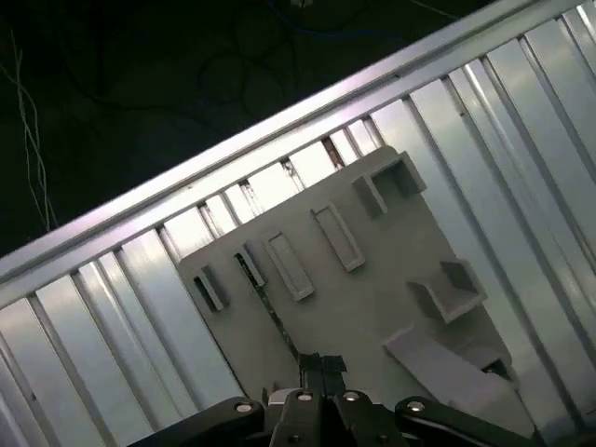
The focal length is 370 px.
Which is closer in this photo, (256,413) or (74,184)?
(256,413)

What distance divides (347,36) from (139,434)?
1197 millimetres

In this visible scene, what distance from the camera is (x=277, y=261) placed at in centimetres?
29.5

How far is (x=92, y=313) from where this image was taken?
0.308 m

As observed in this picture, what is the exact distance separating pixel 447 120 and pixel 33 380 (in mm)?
415

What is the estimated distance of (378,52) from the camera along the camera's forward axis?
1.164 meters

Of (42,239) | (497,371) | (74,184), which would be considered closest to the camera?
(497,371)

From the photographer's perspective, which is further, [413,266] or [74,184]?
[74,184]

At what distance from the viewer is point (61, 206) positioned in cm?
112.1

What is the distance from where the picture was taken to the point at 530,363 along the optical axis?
1.043 ft

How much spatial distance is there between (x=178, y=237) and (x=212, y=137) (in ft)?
2.927

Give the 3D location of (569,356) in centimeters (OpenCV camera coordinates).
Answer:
(23.9, 11.1, 31.9)

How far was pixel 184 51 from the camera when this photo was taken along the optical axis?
3.749 feet

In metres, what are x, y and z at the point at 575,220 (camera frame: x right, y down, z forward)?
(0.248, -0.008, 0.324)

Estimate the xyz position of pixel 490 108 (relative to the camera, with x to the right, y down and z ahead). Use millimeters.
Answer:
(171, -107, 324)

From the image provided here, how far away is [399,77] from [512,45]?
0.345 ft

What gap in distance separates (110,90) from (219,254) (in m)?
1.074

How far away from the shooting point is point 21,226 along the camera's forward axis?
3.666 feet

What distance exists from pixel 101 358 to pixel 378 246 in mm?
249

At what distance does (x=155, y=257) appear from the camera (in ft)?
1.017

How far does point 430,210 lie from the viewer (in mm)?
312

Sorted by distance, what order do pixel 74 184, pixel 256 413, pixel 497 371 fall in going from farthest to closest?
pixel 74 184, pixel 497 371, pixel 256 413
